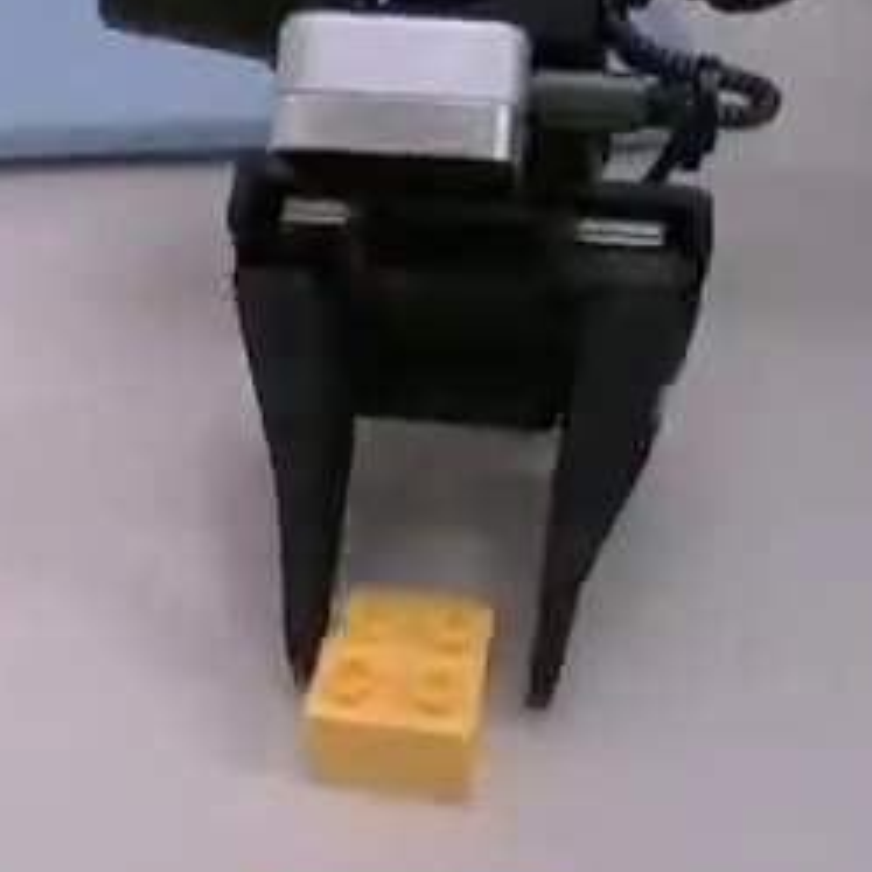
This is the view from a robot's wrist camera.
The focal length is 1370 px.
The paler yellow block @ [400, 691] measures 3 centimetres across.
